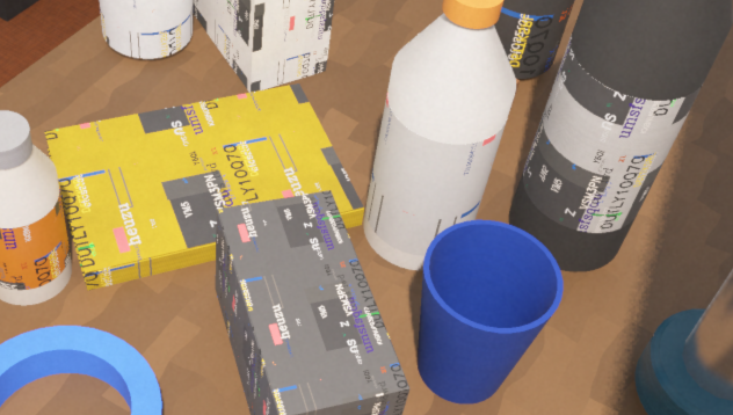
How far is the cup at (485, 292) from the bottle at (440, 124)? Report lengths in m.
approximately 0.106 m
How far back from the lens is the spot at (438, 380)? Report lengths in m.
approximately 0.557 m
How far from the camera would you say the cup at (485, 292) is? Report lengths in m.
approximately 0.575 m
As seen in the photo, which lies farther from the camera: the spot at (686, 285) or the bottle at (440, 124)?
the spot at (686, 285)
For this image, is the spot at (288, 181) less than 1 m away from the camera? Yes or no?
yes
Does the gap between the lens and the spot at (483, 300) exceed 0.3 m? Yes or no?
yes
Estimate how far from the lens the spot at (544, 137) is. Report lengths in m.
approximately 0.595 m
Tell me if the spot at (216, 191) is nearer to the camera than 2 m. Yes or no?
yes
